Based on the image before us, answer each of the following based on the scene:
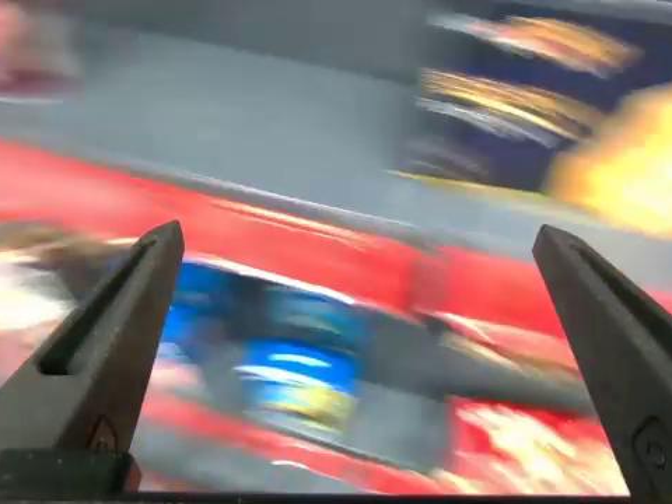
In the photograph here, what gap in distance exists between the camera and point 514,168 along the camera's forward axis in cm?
25.4

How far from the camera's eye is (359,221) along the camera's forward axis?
0.801 feet

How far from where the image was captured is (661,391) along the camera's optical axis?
3.08 inches

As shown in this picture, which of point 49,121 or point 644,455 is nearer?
point 644,455

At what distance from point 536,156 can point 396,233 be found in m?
0.089

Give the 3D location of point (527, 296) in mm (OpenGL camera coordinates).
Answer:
(99, -23, -241)

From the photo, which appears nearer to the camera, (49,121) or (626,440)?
(626,440)

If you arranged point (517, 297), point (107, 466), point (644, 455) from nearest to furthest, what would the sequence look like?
point (107, 466)
point (644, 455)
point (517, 297)

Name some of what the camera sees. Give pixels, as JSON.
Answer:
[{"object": "dark blue box", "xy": [585, 126]}]

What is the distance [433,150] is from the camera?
0.857 ft

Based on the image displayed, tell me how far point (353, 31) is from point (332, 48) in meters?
0.019

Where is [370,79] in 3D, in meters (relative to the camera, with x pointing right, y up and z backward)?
(0.022, 0.110, -0.294)

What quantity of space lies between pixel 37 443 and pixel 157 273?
4.6 centimetres

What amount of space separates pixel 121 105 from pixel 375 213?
0.552 ft

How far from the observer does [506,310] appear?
248 millimetres

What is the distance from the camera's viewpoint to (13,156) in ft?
0.826

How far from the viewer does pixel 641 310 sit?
0.093 metres

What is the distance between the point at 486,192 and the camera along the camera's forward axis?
0.252 m
